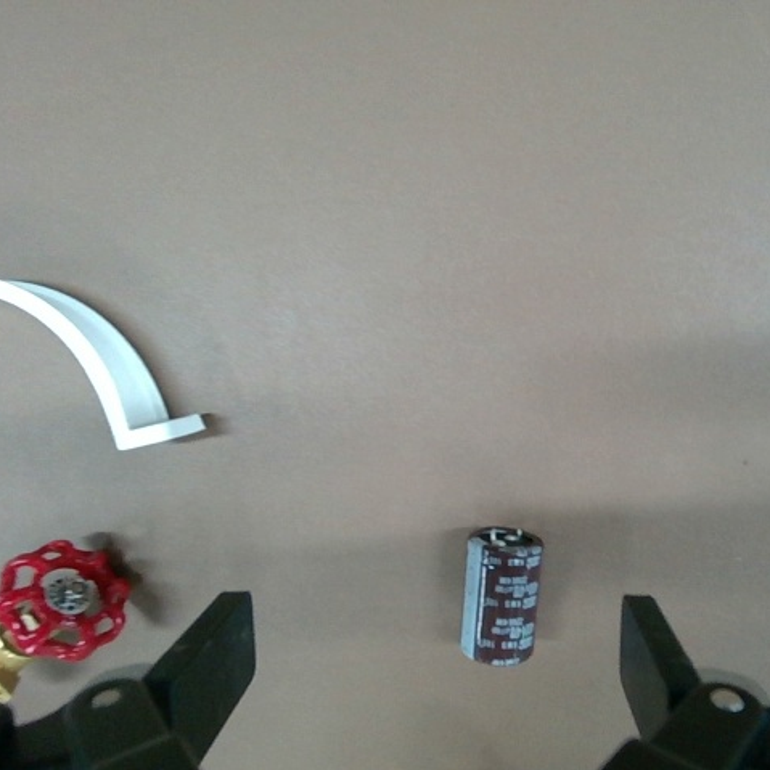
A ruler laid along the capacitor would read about 0.05 meters.
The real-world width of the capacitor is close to 0.03 meters.
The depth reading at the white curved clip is 0.26 meters.
